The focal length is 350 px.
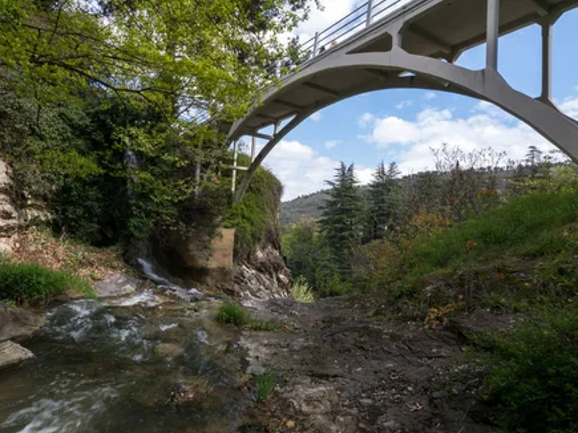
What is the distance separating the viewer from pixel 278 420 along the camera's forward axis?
3042 millimetres

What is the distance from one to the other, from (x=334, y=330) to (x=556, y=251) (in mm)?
3104

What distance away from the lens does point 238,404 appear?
3.38 m

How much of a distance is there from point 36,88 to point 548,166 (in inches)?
494

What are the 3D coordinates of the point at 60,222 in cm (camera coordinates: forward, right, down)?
(954, -651, 16)

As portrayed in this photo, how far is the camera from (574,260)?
4.18 m

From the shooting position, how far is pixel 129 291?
856cm

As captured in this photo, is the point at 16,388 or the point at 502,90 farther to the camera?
the point at 502,90

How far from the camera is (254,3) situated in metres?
4.35

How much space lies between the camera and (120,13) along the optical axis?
3.71 meters

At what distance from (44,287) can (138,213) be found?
4.58m

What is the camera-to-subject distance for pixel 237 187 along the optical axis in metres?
16.2

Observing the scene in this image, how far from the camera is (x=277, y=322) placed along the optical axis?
6655 mm

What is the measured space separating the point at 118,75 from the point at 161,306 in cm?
501

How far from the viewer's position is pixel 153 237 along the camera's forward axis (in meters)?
12.3

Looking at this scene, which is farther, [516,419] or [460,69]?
[460,69]

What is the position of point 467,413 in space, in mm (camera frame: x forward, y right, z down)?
(2731, 1283, 1429)

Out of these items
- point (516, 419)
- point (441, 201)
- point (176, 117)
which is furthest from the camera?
point (441, 201)

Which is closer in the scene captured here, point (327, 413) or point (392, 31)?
point (327, 413)

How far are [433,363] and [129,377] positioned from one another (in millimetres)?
3264

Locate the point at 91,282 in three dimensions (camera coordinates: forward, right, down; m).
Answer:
(8.25, -4.81, 1.58)

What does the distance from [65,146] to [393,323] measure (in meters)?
9.50

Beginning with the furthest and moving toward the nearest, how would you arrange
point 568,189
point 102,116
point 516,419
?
point 102,116, point 568,189, point 516,419
